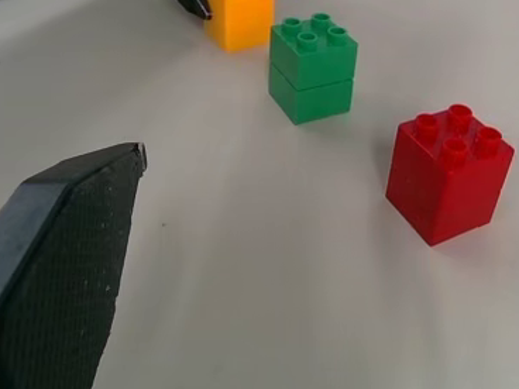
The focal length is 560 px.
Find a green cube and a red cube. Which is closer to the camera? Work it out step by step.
Green cube: at (312, 51), depth ≈ 25.1 cm
Red cube: at (450, 158), depth ≈ 19.3 cm
Comparison: 19.3 < 25.1
Closer to the camera: red cube
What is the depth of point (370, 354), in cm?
18.0
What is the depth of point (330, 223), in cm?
22.7
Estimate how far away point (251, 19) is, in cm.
32.2
